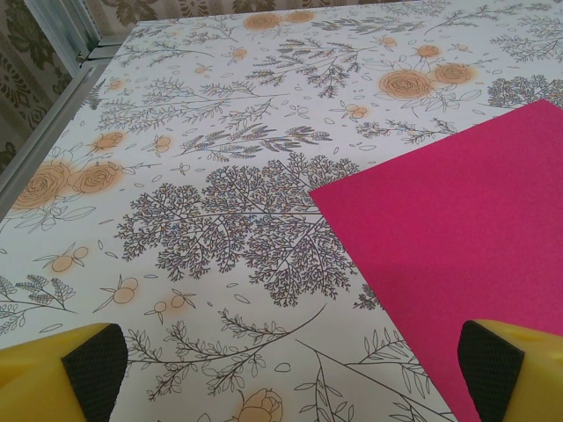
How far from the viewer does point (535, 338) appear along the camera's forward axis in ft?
0.249

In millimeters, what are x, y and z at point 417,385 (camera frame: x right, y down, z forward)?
(55, 73, 142)

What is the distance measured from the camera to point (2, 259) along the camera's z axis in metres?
0.204

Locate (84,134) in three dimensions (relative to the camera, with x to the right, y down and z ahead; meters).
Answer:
(-0.161, -0.063, 0.275)

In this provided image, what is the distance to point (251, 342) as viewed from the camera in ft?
0.524

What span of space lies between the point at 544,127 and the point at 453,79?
7.6cm

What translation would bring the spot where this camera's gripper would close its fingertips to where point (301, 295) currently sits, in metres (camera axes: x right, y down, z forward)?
(0.007, 0.008, 0.078)

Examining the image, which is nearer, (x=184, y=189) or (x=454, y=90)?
(x=184, y=189)

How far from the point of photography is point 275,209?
20.7 cm

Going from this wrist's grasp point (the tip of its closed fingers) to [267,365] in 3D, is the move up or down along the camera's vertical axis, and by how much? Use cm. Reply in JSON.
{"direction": "down", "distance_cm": 3.4}

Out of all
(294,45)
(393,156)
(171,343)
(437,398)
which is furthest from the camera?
(294,45)

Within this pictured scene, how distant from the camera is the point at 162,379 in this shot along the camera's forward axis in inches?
6.03

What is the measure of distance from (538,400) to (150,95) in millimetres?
318

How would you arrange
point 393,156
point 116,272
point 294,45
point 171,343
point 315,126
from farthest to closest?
1. point 294,45
2. point 315,126
3. point 393,156
4. point 116,272
5. point 171,343

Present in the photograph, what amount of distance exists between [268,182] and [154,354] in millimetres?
118

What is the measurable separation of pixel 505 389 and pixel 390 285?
95 mm

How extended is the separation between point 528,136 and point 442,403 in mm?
181

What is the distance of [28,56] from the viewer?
1.175 feet

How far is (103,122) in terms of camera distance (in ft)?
0.924

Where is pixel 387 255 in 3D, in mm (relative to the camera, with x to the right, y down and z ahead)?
(54, 23, 181)

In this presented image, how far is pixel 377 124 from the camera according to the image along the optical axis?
246mm

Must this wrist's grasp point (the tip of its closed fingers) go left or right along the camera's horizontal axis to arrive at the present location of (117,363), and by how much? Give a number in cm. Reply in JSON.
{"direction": "left", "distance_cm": 4.7}

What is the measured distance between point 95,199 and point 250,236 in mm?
113

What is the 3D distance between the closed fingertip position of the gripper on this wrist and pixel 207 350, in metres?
0.082

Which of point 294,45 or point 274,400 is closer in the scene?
point 274,400

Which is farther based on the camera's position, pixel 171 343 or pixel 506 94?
pixel 506 94

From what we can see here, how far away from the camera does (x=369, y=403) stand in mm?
140
